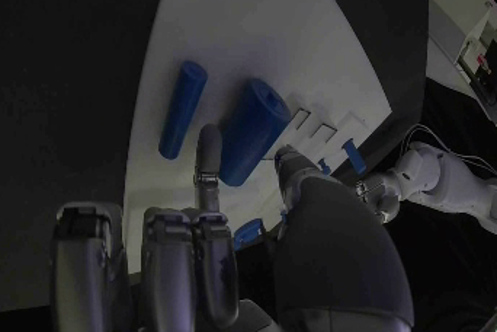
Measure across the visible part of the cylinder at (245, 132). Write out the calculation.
Physical span ≈ 2.8 cm
Endpoints: (229, 121), (268, 149)
Apparent span = sqrt((268 - 229)^2 + (149 - 121)^2) = 48 px
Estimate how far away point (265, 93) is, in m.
0.11
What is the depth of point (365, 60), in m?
0.14
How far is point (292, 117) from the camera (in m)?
0.16
